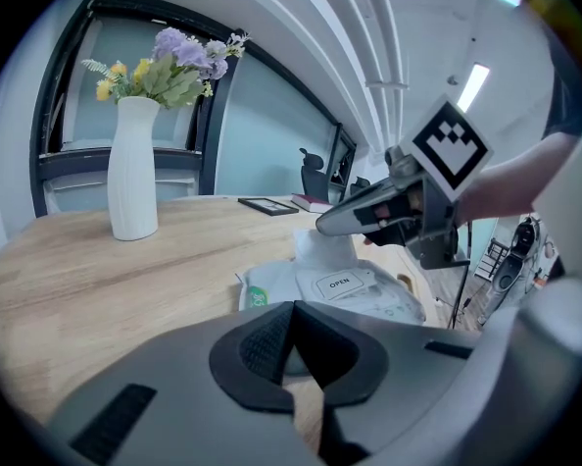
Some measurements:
Say the depth of the surface at [361, 229]. [cm] Answer in a sentence.
Answer: The estimated depth of the surface at [361, 229] from the camera is 14.6 centimetres.
How far apart are the surface at [281, 252] and the surface at [174, 154] in real space, point to point in cm? Answer in a sentence.
Answer: The estimated distance from the surface at [174, 154] to the surface at [281, 252] is 78.7 centimetres.
Who's farther from the camera here, the surface at [266, 251] or the surface at [191, 202]? Answer in a sentence.
Answer: Comparing the surface at [266, 251] with the surface at [191, 202], the object at greater depth is the surface at [191, 202].
Give the depth of the surface at [174, 154] relative to the camera. [cm] Tell me briefly.
Answer: The depth of the surface at [174, 154] is 58.5 centimetres.
Answer this for the image: the surface at [281, 252] closer to the camera than the surface at [292, 166]? True or false?
Answer: true
The surface at [412, 208] is how far from the camera in cm? Answer in a sentence.
Answer: The surface at [412, 208] lies at roughly 11.7 centimetres from the camera.
What is the direct line distance between the surface at [292, 166] and the surface at [191, 202] in cm? Answer in a sentence.
Answer: Measured in 3D, the distance from the surface at [292, 166] to the surface at [191, 202] is 123.7 centimetres.
